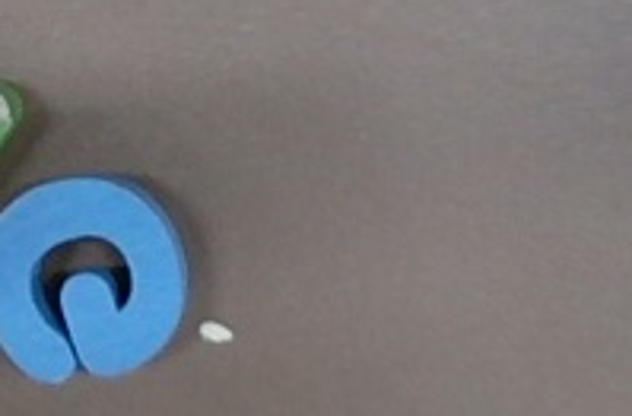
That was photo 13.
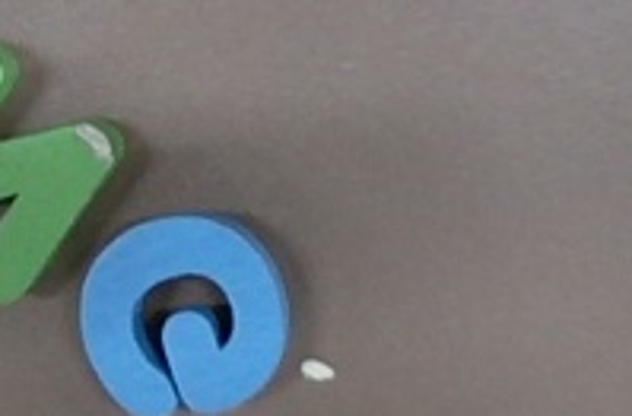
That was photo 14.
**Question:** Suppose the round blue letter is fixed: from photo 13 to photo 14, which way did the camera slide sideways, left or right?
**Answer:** left

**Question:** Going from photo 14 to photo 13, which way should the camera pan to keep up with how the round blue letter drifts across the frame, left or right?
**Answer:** left

